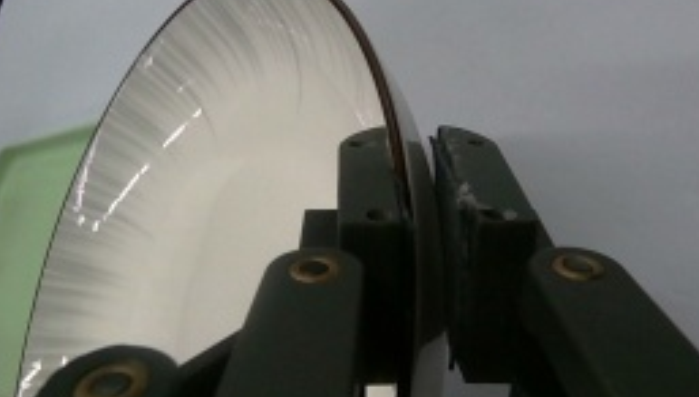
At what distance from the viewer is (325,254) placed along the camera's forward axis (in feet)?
0.253

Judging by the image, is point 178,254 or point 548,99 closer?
point 548,99

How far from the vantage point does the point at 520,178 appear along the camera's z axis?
0.539 feet

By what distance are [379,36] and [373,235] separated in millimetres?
158

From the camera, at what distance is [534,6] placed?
0.577ft

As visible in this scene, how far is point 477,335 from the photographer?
0.266 ft

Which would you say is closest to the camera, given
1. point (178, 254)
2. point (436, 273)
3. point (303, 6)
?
point (436, 273)

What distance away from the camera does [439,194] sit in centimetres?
9.8

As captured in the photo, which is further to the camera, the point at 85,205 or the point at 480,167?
the point at 85,205

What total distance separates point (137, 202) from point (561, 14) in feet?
0.486

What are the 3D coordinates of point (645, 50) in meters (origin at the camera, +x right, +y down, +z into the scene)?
(0.077, -0.038, 0.148)

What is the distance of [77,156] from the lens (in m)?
0.401

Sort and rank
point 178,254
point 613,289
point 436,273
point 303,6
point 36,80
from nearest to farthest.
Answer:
point 613,289 < point 436,273 < point 303,6 < point 178,254 < point 36,80

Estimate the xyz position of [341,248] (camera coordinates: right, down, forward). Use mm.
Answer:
(-1, 7, 80)

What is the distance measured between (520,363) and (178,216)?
0.475 ft

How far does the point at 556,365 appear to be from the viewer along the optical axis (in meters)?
0.065

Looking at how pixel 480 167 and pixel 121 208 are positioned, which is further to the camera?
pixel 121 208

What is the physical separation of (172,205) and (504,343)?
5.66 inches

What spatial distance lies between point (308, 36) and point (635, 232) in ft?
0.313

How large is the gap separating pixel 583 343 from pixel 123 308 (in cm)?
17.6

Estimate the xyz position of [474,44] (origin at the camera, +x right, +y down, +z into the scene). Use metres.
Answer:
(0.040, -0.049, 0.189)

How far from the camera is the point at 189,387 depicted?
65 mm

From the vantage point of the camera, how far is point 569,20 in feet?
0.545
